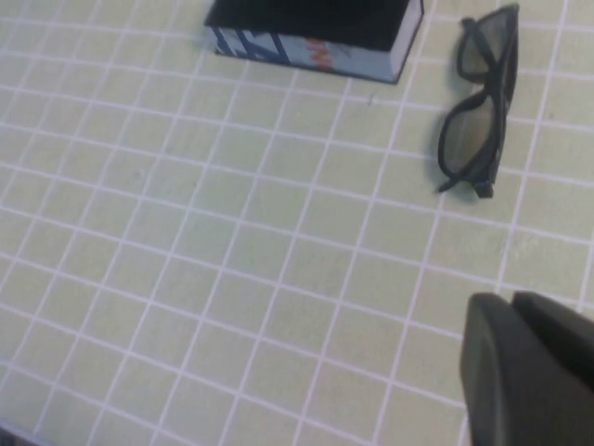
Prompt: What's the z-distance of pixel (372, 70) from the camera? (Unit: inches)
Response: The camera is 17.8 in from pixel (372, 70).

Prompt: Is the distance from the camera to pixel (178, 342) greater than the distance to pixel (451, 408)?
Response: yep

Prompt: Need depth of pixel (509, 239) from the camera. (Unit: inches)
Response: 15.1 in from the camera.

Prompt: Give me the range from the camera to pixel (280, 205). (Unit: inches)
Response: 17.6 in or so.

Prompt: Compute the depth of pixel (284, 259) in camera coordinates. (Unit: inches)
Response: Somewhere near 16.9 in.

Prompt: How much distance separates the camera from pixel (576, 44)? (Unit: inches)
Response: About 16.5 in from the camera.

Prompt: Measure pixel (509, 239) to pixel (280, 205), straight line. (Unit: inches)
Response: Estimated: 6.7 in.

